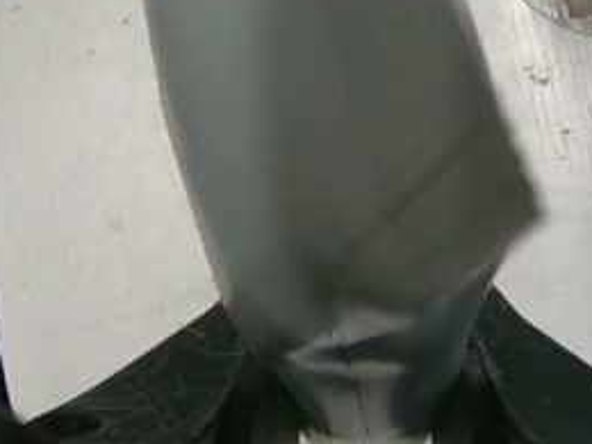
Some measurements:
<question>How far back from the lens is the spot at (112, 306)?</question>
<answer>42.2 cm.</answer>
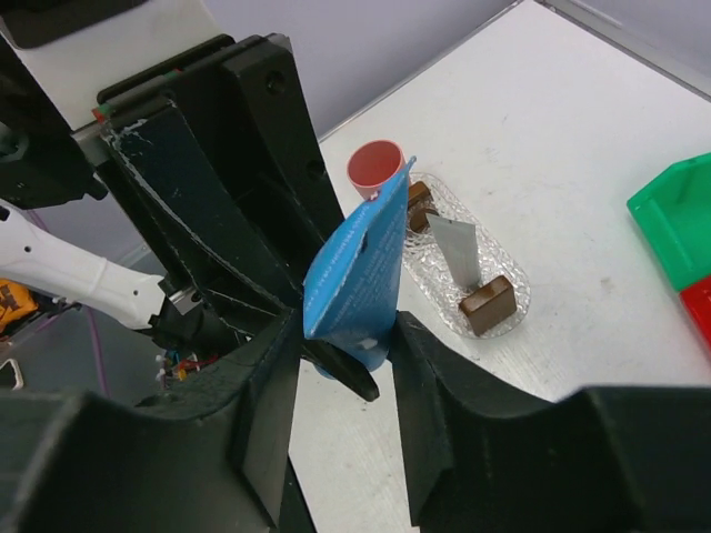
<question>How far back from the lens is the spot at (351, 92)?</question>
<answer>81.0 cm.</answer>
